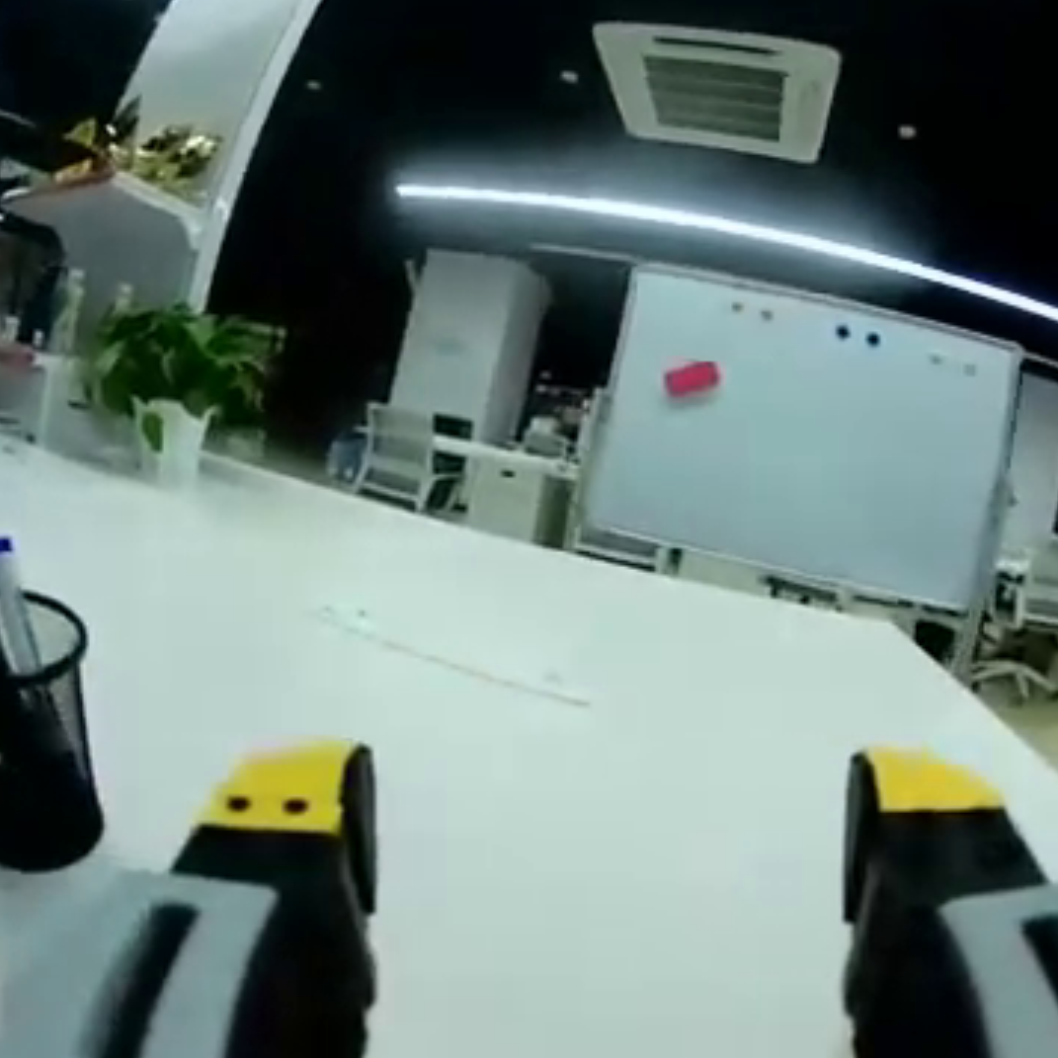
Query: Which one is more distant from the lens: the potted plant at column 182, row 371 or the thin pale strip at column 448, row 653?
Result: the potted plant
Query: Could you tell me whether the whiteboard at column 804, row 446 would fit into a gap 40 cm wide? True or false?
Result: false
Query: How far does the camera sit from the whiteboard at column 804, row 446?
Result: 126.4 cm
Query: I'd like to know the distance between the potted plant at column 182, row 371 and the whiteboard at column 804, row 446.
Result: 118.8 cm
